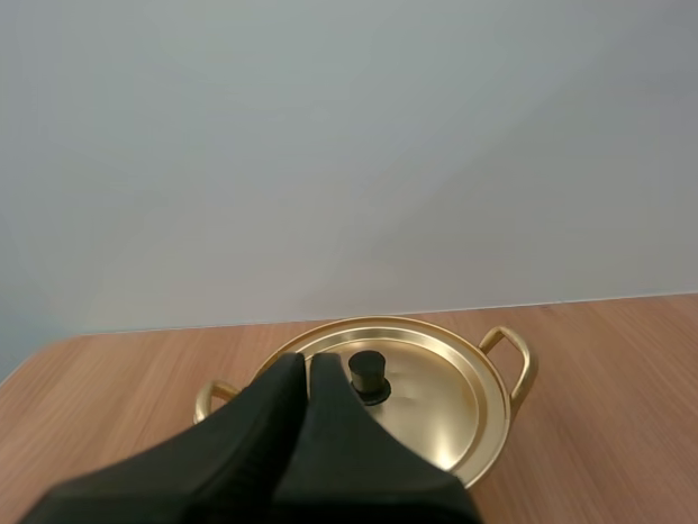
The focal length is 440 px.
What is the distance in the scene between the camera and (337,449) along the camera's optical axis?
66mm

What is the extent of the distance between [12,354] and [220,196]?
325mm

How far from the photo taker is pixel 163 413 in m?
0.372

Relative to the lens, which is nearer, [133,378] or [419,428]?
[419,428]

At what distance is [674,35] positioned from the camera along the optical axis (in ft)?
1.143

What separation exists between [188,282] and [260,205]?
119mm

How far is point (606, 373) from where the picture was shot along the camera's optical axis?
0.372m

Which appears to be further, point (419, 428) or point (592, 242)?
point (592, 242)

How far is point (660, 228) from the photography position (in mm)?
431

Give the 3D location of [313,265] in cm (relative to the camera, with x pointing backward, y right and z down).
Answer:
(-44.8, -3.7, 0.4)

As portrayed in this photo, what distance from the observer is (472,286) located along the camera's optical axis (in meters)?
0.461

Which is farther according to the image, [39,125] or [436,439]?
[39,125]

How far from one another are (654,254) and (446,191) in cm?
23.6

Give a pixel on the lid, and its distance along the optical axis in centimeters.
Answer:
(438, 398), 27.5 centimeters

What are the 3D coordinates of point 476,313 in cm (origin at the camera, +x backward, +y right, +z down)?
(-46.5, 13.6, 5.5)

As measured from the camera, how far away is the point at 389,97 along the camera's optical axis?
1.210 feet

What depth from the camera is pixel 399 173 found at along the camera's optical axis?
40.2 centimetres

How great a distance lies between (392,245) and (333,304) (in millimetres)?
92
